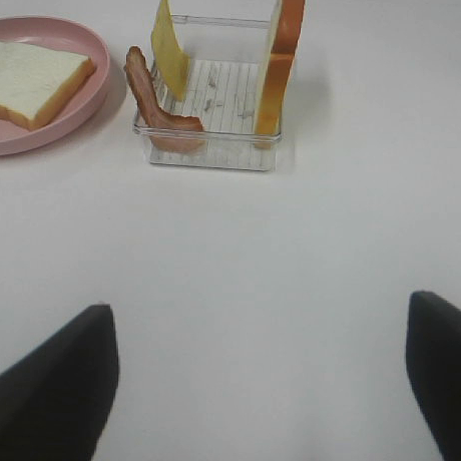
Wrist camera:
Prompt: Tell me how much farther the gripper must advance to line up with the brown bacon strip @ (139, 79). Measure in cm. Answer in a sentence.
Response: Projected onto the approach axis, the distance from the fingertips to the brown bacon strip @ (139, 79) comes to 35.1 cm.

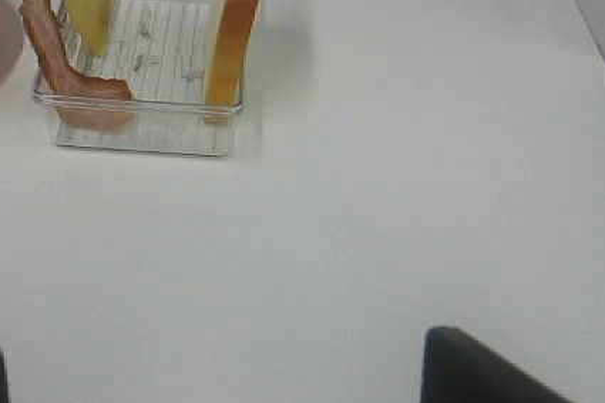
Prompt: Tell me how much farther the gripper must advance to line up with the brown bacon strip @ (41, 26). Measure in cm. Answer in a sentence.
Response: Projected onto the approach axis, the distance from the fingertips to the brown bacon strip @ (41, 26) comes to 35.1 cm.

